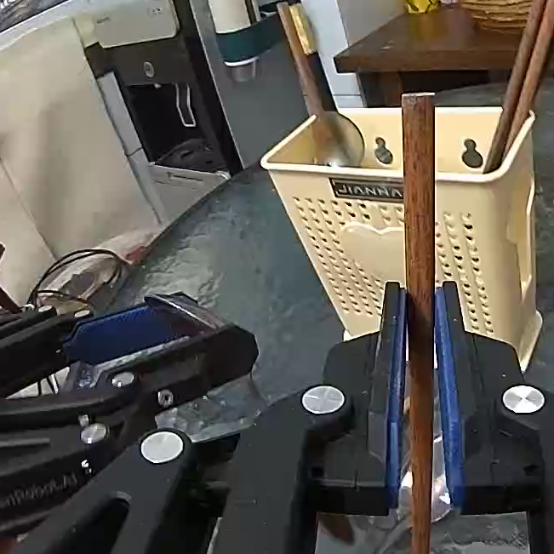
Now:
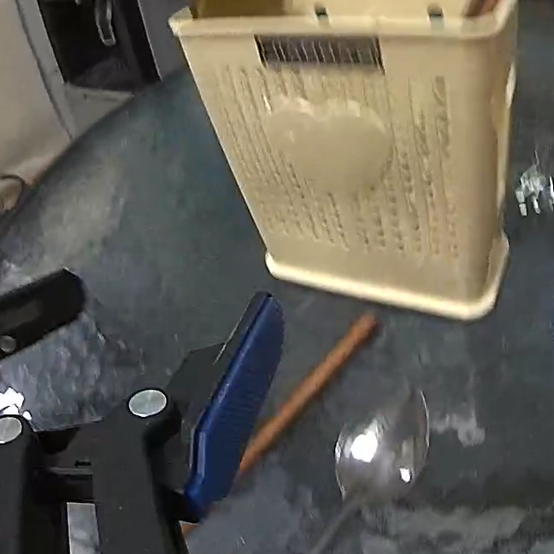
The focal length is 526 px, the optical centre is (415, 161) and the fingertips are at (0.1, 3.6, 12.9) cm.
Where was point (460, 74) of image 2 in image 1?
[483, 208]
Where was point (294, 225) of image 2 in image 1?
[364, 308]
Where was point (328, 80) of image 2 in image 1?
[385, 210]
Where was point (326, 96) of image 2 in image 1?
[385, 221]
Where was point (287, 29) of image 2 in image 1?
[353, 171]
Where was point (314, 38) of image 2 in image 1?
[373, 180]
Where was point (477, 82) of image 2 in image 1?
[496, 213]
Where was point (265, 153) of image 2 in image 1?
[341, 259]
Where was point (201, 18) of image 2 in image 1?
[287, 158]
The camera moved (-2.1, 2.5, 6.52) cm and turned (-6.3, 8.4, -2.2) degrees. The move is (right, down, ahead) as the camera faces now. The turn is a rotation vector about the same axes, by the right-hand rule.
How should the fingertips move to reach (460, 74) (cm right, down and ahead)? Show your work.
In image 1: (483, 208)
Lens distortion: small
Without the rotation = (483, 208) rotated by (6.3, -8.4, 2.2) degrees = (405, 151)
Shift in y = 151 − 74 = 77 px
Pixels from centre = 151 − 161 = -10 px
Depth = (focal length × move down − pixels from centre × move ahead) / shift = (526 × 2.5 − (-10) × 6.52) / 77 = (1315 − (-65.2)) / 77 = 1380.2 / 77 = 17.9 cm
Right of the camera = (x − centre x) × depth / focal length = (460 − 415) × 17.9 / 526 = 1.5 cm
Down from the camera = (y − centre y) × depth / focal length = (74 − 161) × 17.9 / 526 = -3.0 cm
Offset = (right, down, depth) − fingertips = (1.5, -3.0, 17.9) − (0.1, 3.6, 12.9) = (1.4, -6.6, 5.0) cm
Is that point where the fingertips would close? no
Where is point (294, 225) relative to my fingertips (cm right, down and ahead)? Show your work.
In image 1: (364, 308)
Lens distortion: too large to triangulate
Depth by eye ≈ 26.3 cm
Right of the camera = (x − centre x) × depth / focal length = (294 − 415) × 26.3 / 526 = -6.1 cm
Down from the camera = (y − centre y) × depth / focal length = (225 − 161) × 26.3 / 526 = 3.2 cm
Offset = (right, down, depth) − fingertips = (-6.1, 3.2, 26.3) − (0.1, 3.6, 12.9) = (-6.2, -0.4, 13.4) cm
Is that point where the fingertips would close? no
